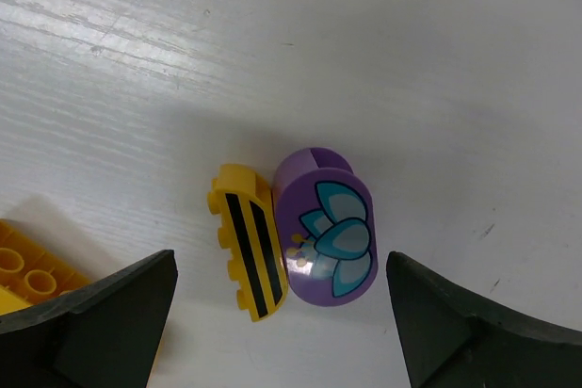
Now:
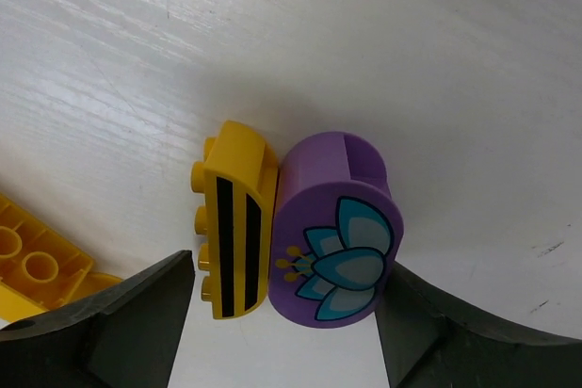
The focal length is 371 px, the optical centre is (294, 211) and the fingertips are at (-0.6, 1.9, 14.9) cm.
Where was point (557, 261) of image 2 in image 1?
[494, 241]
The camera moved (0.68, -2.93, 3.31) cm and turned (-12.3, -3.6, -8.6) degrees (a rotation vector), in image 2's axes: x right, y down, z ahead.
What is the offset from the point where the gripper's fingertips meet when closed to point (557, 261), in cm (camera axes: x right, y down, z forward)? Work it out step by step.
Match in image 1: (494, 241)
Lens distortion: small
Corrected for the turn = (494, 241) rotated by (12.3, 3.6, 8.6) degrees = (523, 193)
Shift in y = 193 - 261 = -68 px
Pixels from centre = 193 - 211 = -18 px
Depth = (focal length · move down - pixels from centre · move ahead) / shift = (371 · (-2.93) - (-18) · 3.31) / (-68) = (-1087.03 - (-59.58)) / (-68) = -1027.45 / (-68) = 15.1 cm
Right of the camera = (x - centre x) · depth / focal length = (557 - 294) · 15.1 / 371 = 10.7 cm
Down from the camera = (y - centre y) · depth / focal length = (261 - 211) · 15.1 / 371 = 2.0 cm
From the fingertips = (right, down, depth) - fingertips = (10.7, 2.0, 15.1) - (-0.6, 1.9, 14.9) = (11.3, 0.1, 0.2) cm
Between the fingers? no
